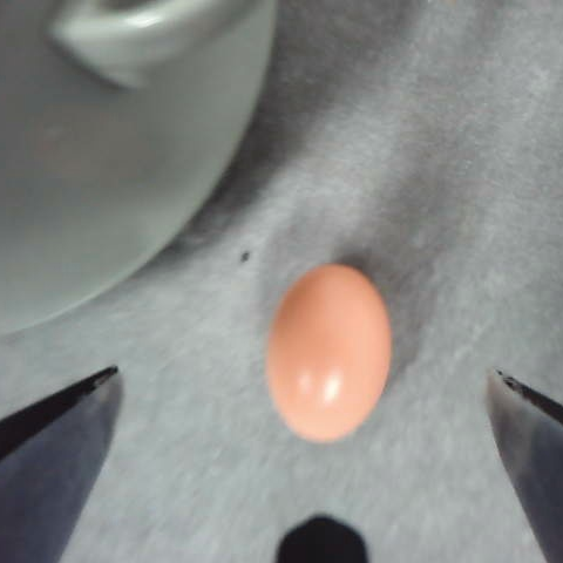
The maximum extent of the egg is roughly 6.0cm.
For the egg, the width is 4.2cm.
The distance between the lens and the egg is 16.9cm.
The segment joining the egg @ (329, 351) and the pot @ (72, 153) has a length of 9.3cm.
